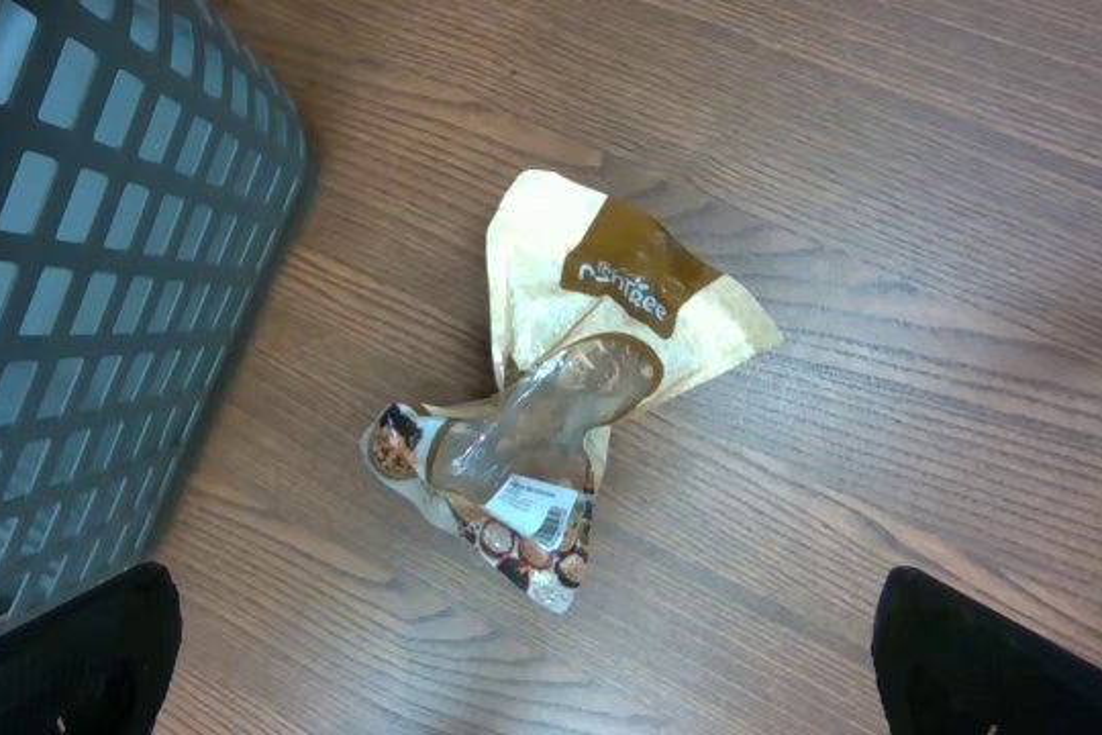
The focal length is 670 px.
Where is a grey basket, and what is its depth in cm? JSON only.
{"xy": [92, 166], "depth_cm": 23.7}
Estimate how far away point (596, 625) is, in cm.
39.2
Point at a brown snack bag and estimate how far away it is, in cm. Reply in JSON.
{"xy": [623, 323], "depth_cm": 32.7}
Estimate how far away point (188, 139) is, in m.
0.276
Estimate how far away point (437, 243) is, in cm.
40.1
